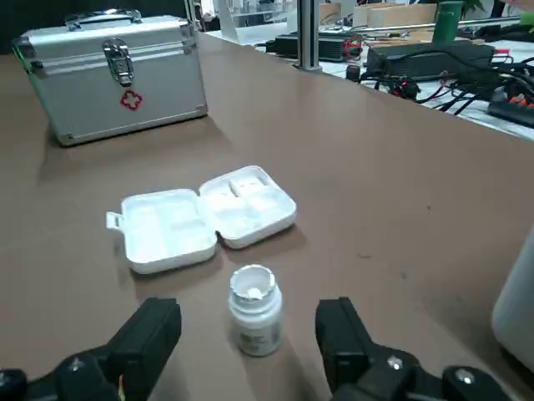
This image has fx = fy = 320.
Question: closer one? the white medicine box seen at (x=209, y=220) / the small white medicine bottle seen at (x=253, y=311)
Answer: the small white medicine bottle

Question: I need the width of the small white medicine bottle seen at (x=253, y=311). (Unit: centimetres)
Answer: 3.1cm

Question: Length of the small white medicine bottle seen at (x=253, y=311), in centimetres?
Answer: 6.0cm

